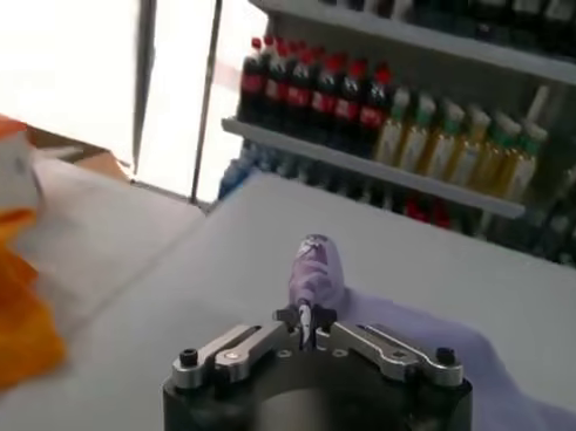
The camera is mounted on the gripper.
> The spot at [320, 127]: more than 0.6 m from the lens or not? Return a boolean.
True
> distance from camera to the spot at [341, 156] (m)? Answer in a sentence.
Its depth is about 1.119 m.
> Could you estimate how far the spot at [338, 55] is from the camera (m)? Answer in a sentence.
It's about 1.185 m away.
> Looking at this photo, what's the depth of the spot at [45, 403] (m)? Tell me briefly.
Maybe 0.228 m.
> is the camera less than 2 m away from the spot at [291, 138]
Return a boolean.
True
